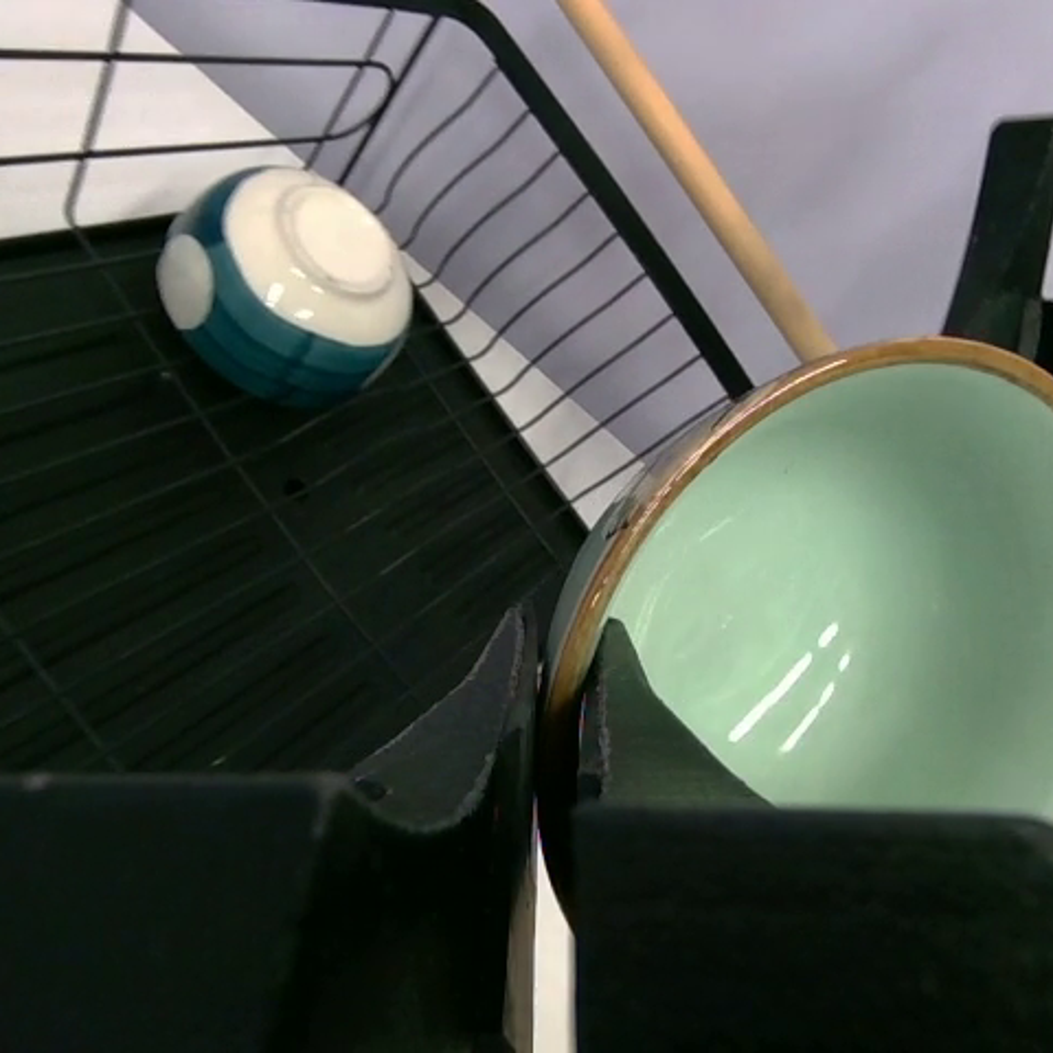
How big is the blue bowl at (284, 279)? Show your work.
Actual size ≈ 10.3 cm
Edge pixels: (208, 364), (365, 208)
Size in pixels = sqrt((365 - 208)^2 + (364 - 208)^2) = 221 px
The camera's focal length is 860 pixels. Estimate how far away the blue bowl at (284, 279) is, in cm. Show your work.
Depth = focal length * actual size / size in pixels = 860 * 10.3 / 221 = 40.1 cm
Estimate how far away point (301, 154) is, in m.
0.558
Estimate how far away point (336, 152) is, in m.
0.512
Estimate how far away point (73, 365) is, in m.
0.380
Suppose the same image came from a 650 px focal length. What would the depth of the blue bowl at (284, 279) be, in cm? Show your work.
Depth = focal length * actual size / size in pixels = 650 * 10.3 / 221 = 30.3 cm
